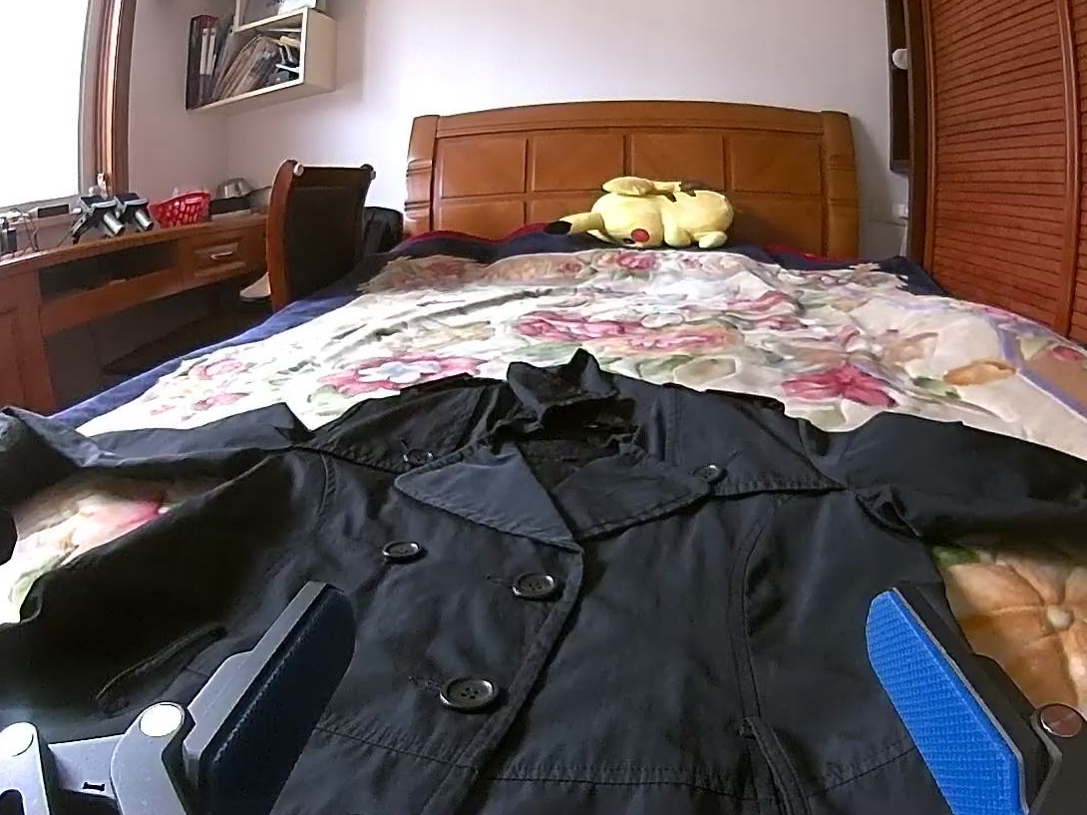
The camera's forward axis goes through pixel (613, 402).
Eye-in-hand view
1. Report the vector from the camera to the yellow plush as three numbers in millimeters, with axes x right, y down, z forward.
(86, -529, 1558)
